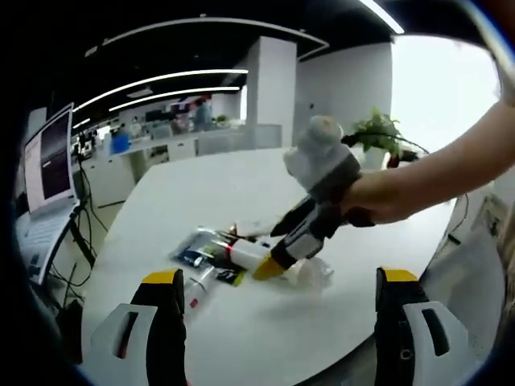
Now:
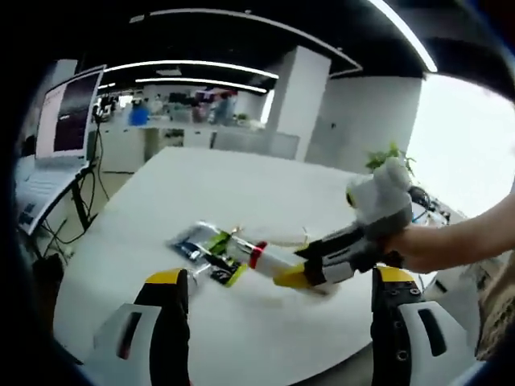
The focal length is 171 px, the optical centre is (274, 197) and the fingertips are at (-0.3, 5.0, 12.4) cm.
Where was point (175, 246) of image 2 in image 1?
[178, 257]
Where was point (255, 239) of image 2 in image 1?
[251, 233]
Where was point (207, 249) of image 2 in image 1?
[208, 253]
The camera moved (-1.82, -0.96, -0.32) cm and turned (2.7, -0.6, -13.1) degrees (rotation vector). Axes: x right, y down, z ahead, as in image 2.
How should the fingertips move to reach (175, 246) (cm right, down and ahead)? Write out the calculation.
In image 1: (178, 257)
Lens distortion: too large to triangulate
Estimated depth ≈ 28.5 cm
Right of the camera ≈ -19.3 cm
Down from the camera ≈ 9.5 cm
From the fingertips = (right, down, depth) - fingertips = (-19.3, 9.5, 28.5) - (-0.3, 5.0, 12.4) = (-19.0, 4.5, 16.1) cm
Between the fingers? no
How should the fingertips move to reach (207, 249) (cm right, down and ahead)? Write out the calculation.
In image 1: (208, 253)
Lens distortion: too large to triangulate
Estimated depth ≈ 30.3 cm
Right of the camera ≈ -13.0 cm
Down from the camera ≈ 10.1 cm
From the fingertips = (right, down, depth) - fingertips = (-13.0, 10.1, 30.3) - (-0.3, 5.0, 12.4) = (-12.7, 5.1, 17.9) cm
Between the fingers? no
